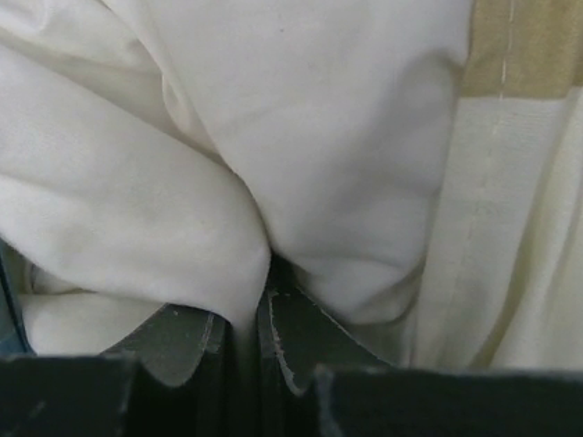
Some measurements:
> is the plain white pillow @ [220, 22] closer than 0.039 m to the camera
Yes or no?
no
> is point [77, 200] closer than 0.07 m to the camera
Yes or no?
no
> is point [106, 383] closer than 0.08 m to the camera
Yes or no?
yes
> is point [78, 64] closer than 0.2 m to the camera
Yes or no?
yes
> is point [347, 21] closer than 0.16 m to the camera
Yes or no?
yes
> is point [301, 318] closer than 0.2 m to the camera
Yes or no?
yes
